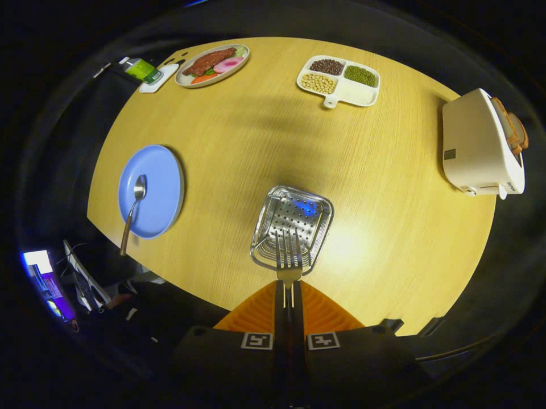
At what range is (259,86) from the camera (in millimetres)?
312

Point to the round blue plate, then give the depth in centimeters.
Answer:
(161,170), 33.6 centimeters

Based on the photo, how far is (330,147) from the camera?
278mm

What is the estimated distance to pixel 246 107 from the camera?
12.36 inches

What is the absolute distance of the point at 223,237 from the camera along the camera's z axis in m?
0.312

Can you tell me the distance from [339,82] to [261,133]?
195mm

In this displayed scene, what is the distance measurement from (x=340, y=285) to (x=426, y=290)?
0.194m

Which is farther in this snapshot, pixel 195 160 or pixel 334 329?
pixel 195 160

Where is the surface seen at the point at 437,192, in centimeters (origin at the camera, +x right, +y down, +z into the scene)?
(28.7, -2.8, 23.4)

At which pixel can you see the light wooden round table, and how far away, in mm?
(376,187), 260 mm

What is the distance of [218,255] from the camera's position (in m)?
0.314

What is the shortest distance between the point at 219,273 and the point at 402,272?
1.084ft

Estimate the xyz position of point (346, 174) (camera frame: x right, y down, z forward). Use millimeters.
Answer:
(114, -56, 272)

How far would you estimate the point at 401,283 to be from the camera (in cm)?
24.4

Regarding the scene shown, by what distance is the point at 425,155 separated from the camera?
23.9cm

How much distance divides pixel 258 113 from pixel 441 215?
15.67 inches

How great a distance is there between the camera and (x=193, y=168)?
33.0 centimetres

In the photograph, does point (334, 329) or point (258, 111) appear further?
point (258, 111)

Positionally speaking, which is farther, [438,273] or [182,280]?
[182,280]

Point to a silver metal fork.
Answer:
(288, 261)
